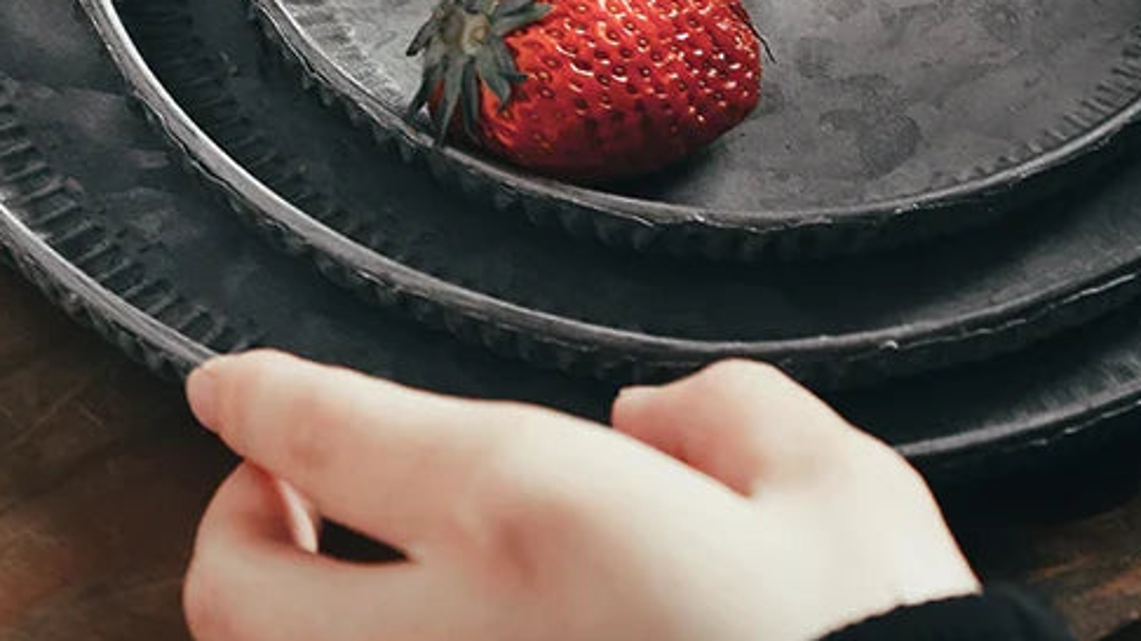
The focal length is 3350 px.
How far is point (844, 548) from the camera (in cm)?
42.1
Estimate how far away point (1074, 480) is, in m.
0.47
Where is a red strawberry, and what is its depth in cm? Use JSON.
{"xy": [585, 55], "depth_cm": 48.3}
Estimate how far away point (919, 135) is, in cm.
50.3
